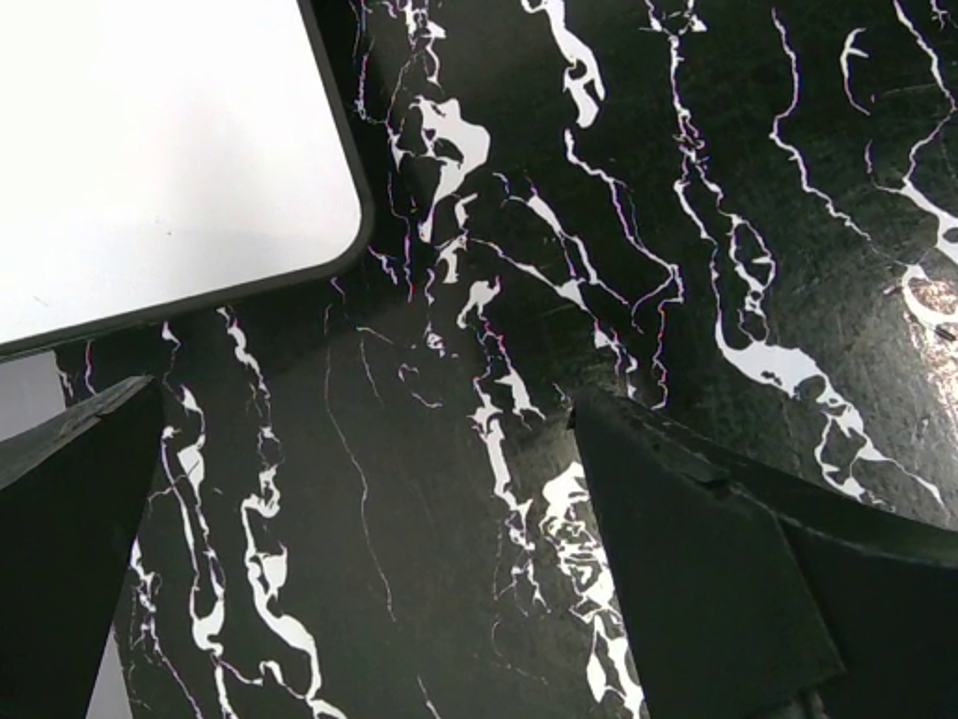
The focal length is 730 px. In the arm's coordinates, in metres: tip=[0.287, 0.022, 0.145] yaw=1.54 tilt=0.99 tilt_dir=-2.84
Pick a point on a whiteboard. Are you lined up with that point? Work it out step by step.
Whiteboard: at (58, 36)
Where the gripper would land if it went straight down: (530, 371)
Error right in the picture ≈ -0.153 m
Error up in the picture ≈ 0.121 m
Picture right, in the arm's axes = (cos(yaw), sin(yaw)) = (cos(1.54), sin(1.54)) = (0.031, 1.000)
Picture up, in the arm's axes = (-sin(yaw), cos(yaw)) = (-1.000, 0.031)
Move = error right · picture right + error up · picture up = -0.153 · (0.031, 1.000) + 0.121 · (-1.000, 0.031) = (-0.126, -0.149) m
Goal = tip + move = (0.287, 0.022) + (-0.126, -0.149) = (0.161, -0.127) m
Distance to move = √((-0.126)² + (-0.149)²) = 0.195 m
Lined up (within 0.02 m)? 0.195 ≥ 0.02, so no
